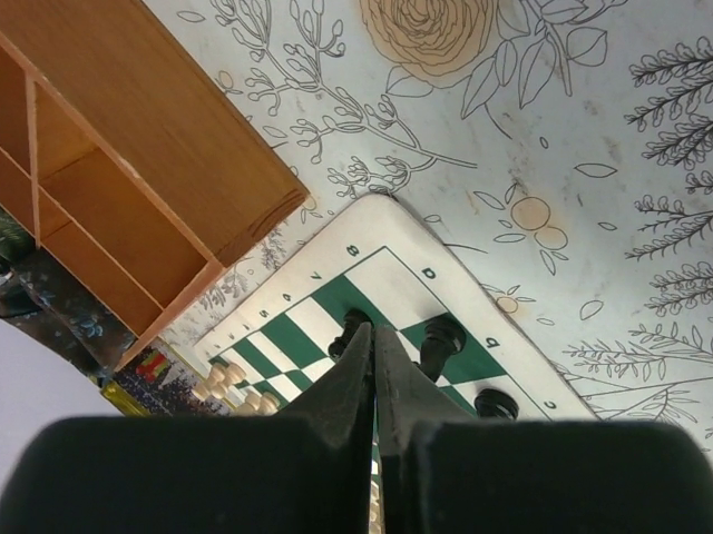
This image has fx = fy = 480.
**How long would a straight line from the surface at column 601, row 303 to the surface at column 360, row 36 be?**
10.8 centimetres.

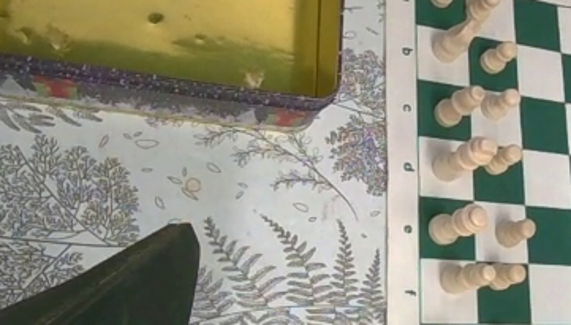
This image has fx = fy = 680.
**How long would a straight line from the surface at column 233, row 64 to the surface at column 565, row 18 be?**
24.1 centimetres.

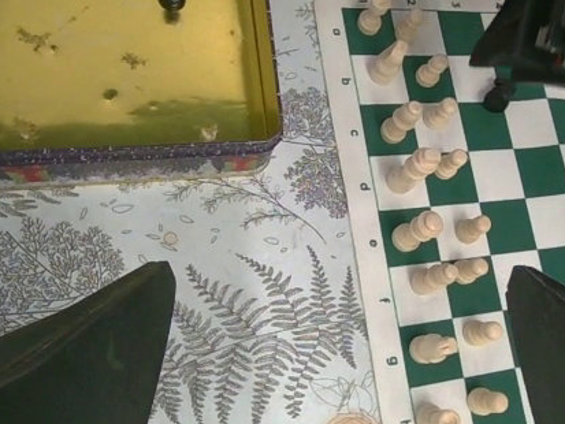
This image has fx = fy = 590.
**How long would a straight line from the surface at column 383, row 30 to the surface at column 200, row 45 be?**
12.9 centimetres.

